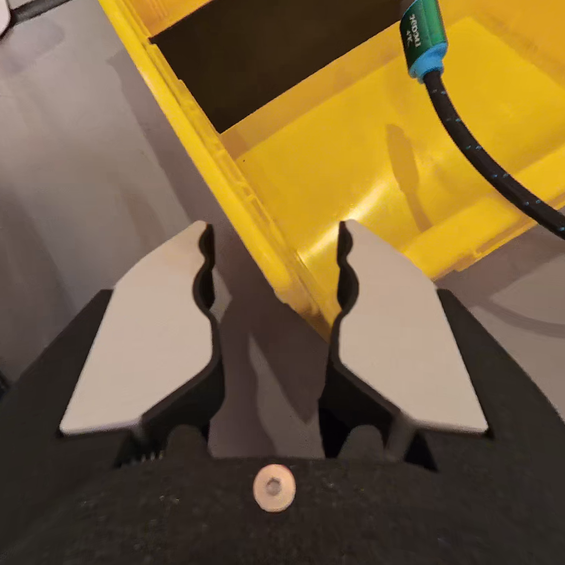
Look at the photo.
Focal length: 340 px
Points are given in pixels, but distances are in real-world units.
**Question:** distance from pixel (299,259) to pixel (190,178)?
**Answer:** Just about 90mm.

**Question:** I need to know which of pixel (190,178) and pixel (14,89) is farther from the camera.
**Answer:** The more distant is pixel (14,89).

**Question:** What is the distance between the camera and pixel (83,62)?
**Answer:** Depth: 249mm.

**Question:** What depth would a depth sensor at the camera report for pixel (369,195)?
**Answer:** Close to 191mm.

